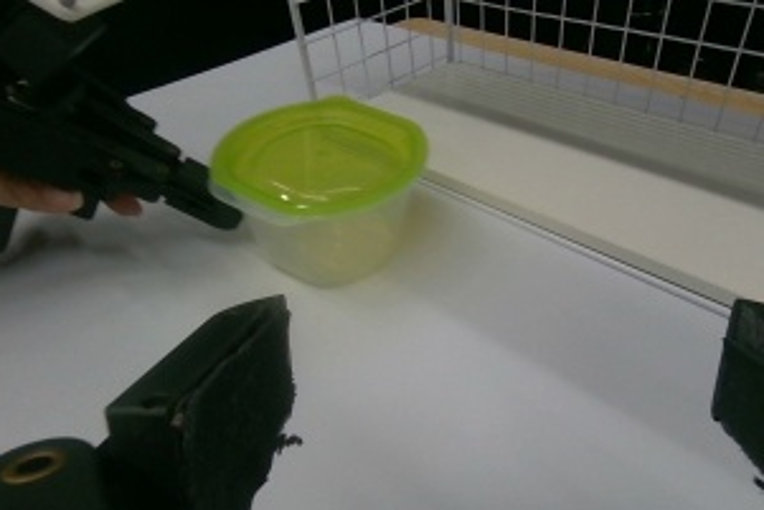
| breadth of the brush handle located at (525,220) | Brush handle not found |
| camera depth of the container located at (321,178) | 31.3 centimetres |
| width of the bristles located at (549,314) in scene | No bristles visible |
